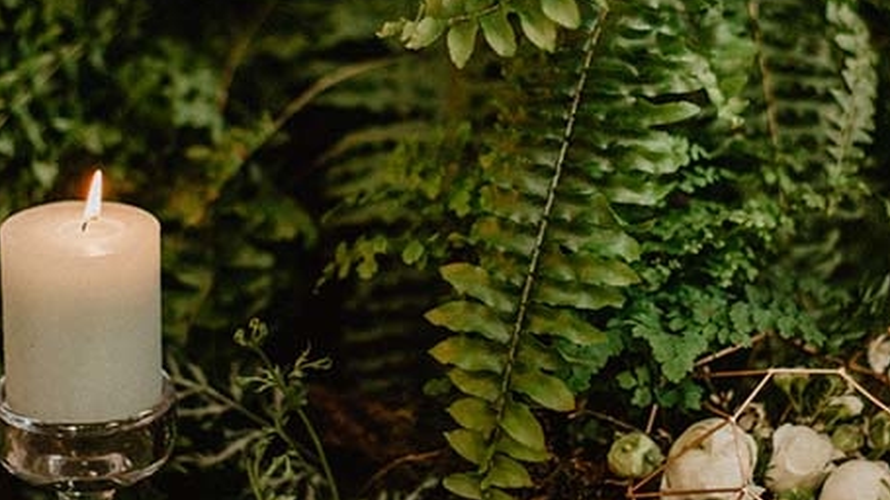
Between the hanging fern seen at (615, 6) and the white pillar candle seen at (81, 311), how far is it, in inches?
Just about 11.3 in.
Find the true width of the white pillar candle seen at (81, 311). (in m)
0.070 m wide.
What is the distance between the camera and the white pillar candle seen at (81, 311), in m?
Estimated at 1.060 m.
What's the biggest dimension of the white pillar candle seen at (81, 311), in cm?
Somewhere around 11.1 cm.
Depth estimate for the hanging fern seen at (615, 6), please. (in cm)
It's 112.3 cm away.
